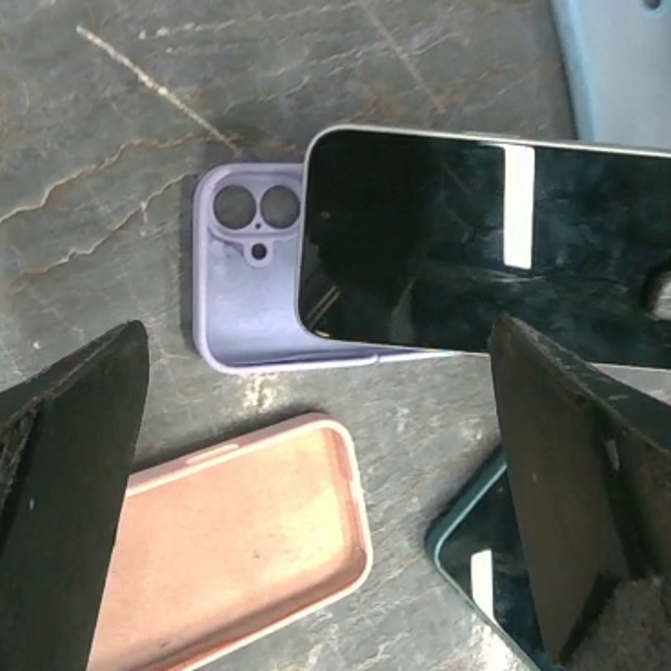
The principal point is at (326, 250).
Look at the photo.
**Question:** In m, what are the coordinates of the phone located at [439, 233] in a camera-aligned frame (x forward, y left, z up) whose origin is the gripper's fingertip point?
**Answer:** (0.067, -0.036, 0.024)

